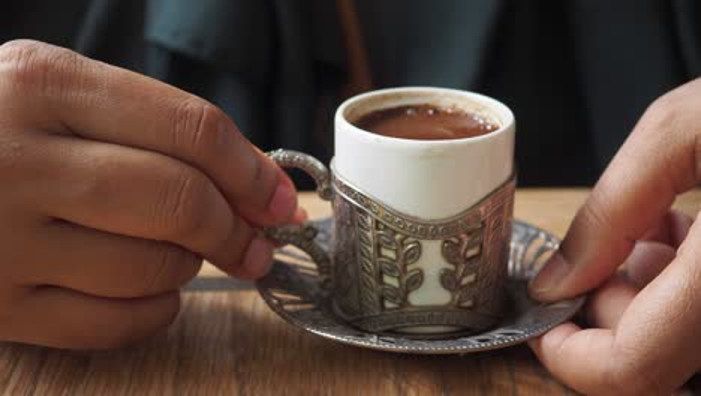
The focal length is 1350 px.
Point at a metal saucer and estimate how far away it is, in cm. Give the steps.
Position in the image: (322, 323)
Edge pixels: (262, 296), (583, 302)
Size in pixels = sqrt((583 - 262)^2 + (302 - 296)^2) = 321 px
Physical size ≈ 10.8 cm
Depth = focal length * physical size / size in pixels = 1350 * 10.8 / 321 = 45.4 cm
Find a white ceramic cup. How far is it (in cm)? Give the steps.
Position in the image: (415, 216)
Edge pixels: (412, 333), (415, 87)
Size in pixels = sqrt((415 - 412)^2 + (333 - 87)^2) = 246 px
Physical size ≈ 7.8 cm
Depth = focal length * physical size / size in pixels = 1350 * 7.8 / 246 = 42.8 cm
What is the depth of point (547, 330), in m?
0.427
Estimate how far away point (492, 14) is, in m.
0.595
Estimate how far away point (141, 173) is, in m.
0.409
